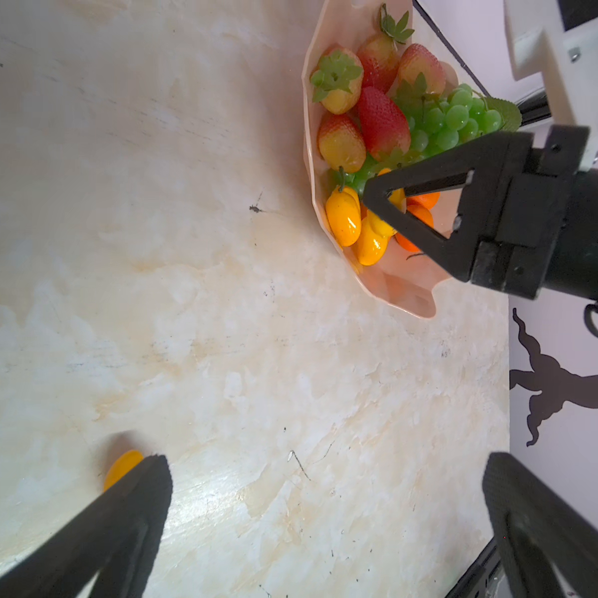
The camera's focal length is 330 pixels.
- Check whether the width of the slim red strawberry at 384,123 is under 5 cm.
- Yes.
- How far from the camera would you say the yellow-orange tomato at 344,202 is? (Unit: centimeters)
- Its depth is about 24.7 cm.
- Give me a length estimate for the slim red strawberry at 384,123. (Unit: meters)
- 0.051 m or so.
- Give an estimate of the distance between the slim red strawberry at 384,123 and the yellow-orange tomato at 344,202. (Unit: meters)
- Approximately 0.069 m.
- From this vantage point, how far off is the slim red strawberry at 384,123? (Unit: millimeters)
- Approximately 258 mm.
